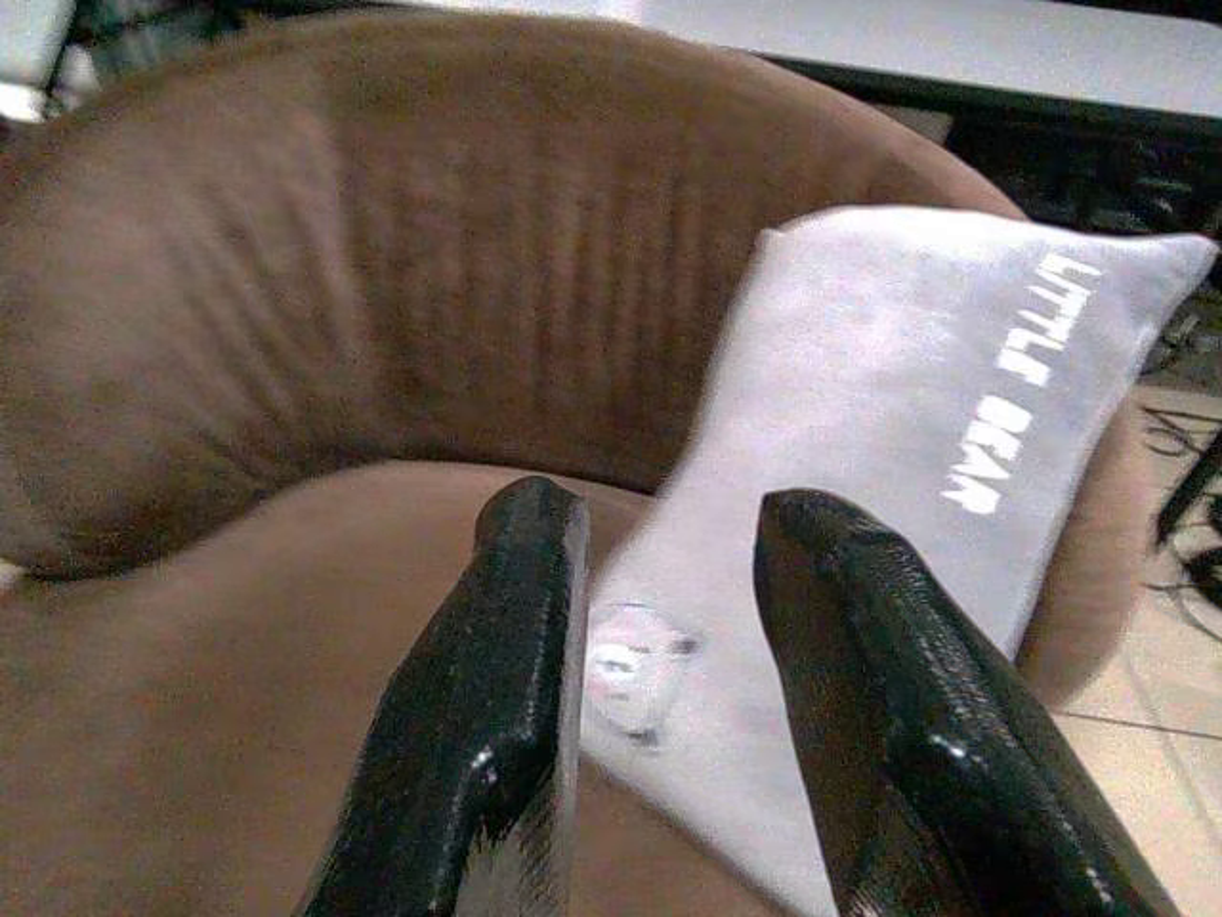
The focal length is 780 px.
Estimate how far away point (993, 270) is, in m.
0.431
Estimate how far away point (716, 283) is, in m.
0.627
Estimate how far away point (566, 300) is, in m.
0.648
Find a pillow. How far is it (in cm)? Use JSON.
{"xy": [923, 363], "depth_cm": 42.0}
